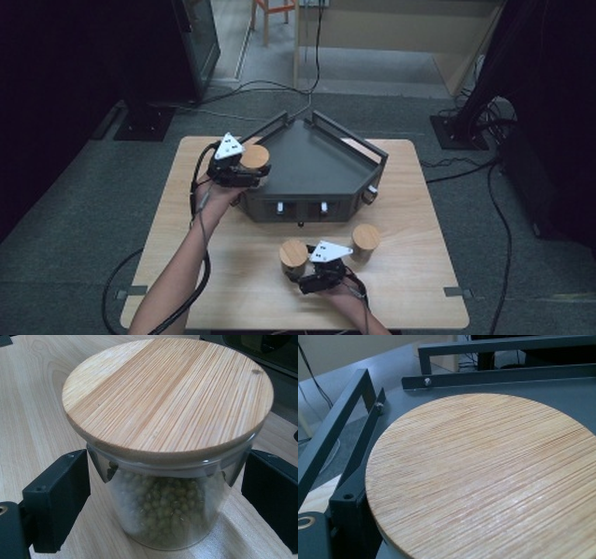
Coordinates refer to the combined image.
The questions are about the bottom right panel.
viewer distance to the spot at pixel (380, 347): 154.7 cm
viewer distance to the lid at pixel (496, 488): 6.7 cm
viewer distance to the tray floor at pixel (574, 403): 27.1 cm
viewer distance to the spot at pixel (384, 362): 205.5 cm
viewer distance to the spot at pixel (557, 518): 6.0 cm
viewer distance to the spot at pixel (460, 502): 6.4 cm
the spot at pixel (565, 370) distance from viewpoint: 30.8 cm
